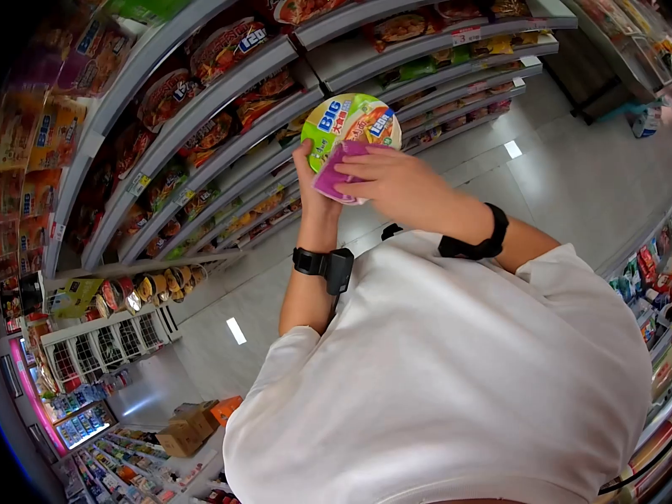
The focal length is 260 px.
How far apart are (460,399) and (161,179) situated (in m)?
0.722

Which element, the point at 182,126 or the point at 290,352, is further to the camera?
the point at 182,126

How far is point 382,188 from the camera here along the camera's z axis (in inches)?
11.55

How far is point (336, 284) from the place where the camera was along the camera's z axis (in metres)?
0.383

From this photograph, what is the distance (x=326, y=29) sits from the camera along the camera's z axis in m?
0.298

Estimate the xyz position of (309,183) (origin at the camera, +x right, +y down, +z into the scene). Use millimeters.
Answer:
(-39, -97, 359)

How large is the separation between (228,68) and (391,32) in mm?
332

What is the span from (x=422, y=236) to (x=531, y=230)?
7.15 inches

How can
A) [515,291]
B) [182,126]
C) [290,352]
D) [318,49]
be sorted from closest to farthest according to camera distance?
[515,291] → [290,352] → [182,126] → [318,49]

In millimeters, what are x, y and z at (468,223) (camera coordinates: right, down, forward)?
(158, -35, 279)

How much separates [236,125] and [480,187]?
4.097ft

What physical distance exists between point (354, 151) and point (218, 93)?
0.272 m

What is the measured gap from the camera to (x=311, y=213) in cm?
37.2

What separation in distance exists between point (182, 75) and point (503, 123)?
1503 millimetres

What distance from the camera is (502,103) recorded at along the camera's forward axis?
89.7 cm

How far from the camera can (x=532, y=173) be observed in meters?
1.089

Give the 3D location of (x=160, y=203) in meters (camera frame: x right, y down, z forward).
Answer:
(-0.474, -0.128, 0.566)

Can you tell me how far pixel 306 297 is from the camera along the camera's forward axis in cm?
39.9

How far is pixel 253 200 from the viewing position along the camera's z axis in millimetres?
906

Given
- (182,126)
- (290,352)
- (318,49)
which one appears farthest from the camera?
(318,49)

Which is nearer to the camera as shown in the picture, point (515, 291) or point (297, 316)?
point (515, 291)

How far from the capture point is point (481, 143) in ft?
3.810
